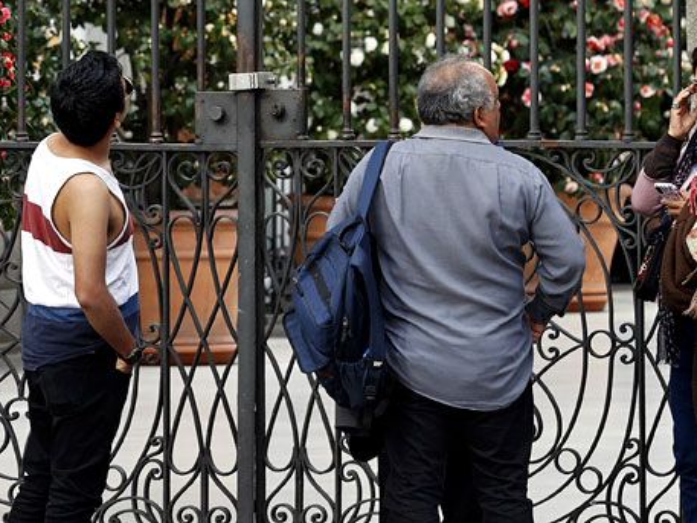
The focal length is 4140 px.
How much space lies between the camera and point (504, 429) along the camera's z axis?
11213 millimetres

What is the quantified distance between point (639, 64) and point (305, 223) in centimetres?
1791

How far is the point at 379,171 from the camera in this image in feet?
36.6

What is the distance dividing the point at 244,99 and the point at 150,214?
1.85 feet

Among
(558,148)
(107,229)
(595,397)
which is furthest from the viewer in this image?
(595,397)

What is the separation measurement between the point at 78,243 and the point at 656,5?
74.0ft

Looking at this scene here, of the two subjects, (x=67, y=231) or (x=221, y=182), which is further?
(x=221, y=182)

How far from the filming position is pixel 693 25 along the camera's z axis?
1281 cm

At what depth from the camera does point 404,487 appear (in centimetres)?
1121

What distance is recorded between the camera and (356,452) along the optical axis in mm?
11651

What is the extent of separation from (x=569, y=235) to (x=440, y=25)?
223 cm

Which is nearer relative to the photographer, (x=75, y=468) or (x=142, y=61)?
(x=75, y=468)

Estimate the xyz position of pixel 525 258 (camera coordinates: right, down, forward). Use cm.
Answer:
(49, -1, 1139)

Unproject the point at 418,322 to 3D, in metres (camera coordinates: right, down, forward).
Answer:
(0.19, 0.16, 11.11)

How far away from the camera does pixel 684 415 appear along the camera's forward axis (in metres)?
12.2

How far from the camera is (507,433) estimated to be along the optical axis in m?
11.2

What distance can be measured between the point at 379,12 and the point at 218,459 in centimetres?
702

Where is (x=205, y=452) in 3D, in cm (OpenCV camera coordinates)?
(-47, 62, 1350)

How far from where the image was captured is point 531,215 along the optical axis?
36.3 ft

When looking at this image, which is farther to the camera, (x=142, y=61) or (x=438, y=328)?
(x=142, y=61)

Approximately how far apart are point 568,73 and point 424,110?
1726 centimetres

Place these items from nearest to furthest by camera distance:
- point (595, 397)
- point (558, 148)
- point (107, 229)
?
point (107, 229), point (558, 148), point (595, 397)

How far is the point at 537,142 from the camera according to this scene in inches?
510
